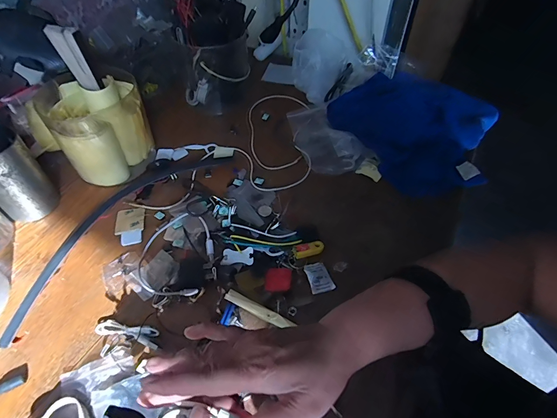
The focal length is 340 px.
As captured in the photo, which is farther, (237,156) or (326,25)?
(326,25)

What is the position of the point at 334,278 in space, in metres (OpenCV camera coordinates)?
(0.067, 0.084, 0.411)

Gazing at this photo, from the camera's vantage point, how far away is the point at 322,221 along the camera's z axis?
46.4 centimetres

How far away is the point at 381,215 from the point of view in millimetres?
475

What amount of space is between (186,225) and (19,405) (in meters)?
0.239

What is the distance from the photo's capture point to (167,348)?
36.2 cm

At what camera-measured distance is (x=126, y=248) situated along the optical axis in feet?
1.445

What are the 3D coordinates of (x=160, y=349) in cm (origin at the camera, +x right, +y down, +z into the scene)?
(-12.4, 14.8, 35.8)

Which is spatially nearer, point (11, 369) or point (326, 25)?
point (11, 369)

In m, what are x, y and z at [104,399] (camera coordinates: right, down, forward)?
(-0.165, 0.180, 0.323)

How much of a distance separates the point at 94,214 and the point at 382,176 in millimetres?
402

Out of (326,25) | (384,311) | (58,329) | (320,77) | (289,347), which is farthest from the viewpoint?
(326,25)

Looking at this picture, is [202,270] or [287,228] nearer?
[202,270]

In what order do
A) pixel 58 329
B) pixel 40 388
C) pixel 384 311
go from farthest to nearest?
1. pixel 58 329
2. pixel 40 388
3. pixel 384 311

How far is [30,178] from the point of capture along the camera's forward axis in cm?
43.7

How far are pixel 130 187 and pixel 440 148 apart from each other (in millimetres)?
444

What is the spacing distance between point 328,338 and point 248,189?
0.283 metres

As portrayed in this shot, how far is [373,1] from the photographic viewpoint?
1.935ft

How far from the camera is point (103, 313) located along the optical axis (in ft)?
1.272

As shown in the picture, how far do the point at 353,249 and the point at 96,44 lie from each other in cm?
55.8

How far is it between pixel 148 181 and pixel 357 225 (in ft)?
0.973

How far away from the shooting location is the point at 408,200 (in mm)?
484

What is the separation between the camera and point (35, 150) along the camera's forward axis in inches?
19.74
